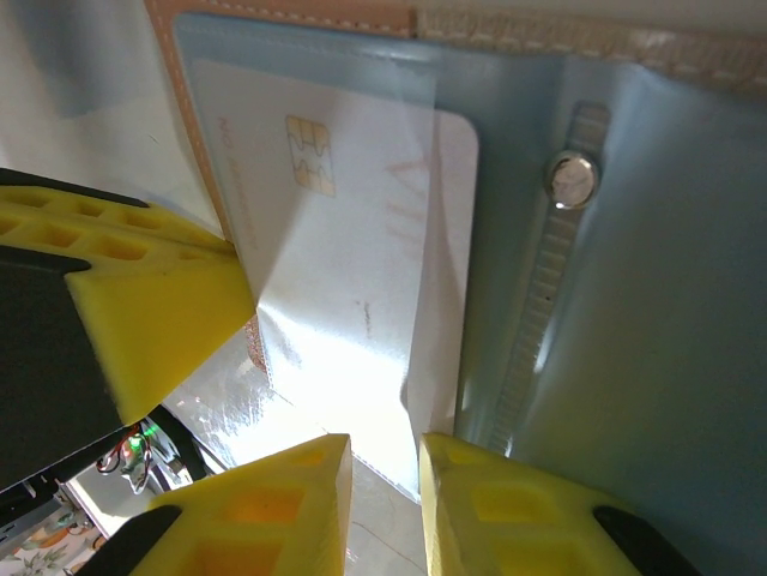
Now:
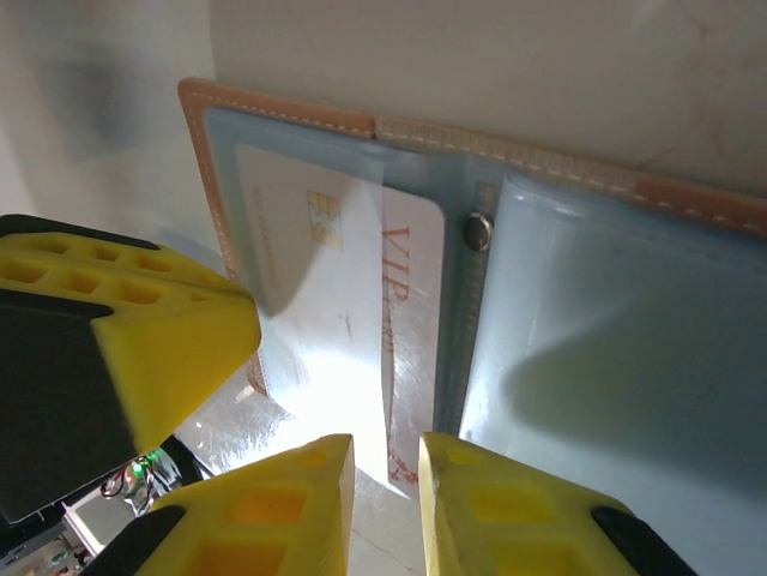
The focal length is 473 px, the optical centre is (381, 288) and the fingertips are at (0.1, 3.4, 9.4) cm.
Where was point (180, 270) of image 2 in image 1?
[169, 228]
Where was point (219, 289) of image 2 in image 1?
[212, 248]
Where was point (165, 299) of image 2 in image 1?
[151, 256]
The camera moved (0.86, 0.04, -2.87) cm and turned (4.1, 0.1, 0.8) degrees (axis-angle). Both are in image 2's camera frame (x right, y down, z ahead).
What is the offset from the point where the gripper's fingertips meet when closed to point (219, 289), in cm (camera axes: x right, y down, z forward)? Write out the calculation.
Match in image 1: (212, 248)
Lens distortion: small
Corrected for the turn = (212, 248) rotated by (-4.1, -0.1, -0.8) degrees = (211, 284)
Shift in x = 211 - 219 = -8 px, too small to triangulate
Depth by eye ≈ 12.4 cm
Right of the camera = (x - centre x) * depth / focal length = (219 - 381) * 12.4 / 473 = -4.2 cm
Down from the camera = (y - centre y) * depth / focal length = (289 - 288) * 12.4 / 473 = 0.0 cm
Offset = (right, down, depth) - fingertips = (-4.2, 0.0, 12.4) - (0.1, 3.4, 9.4) = (-4.3, -3.4, 3.0) cm
Between the fingers? no
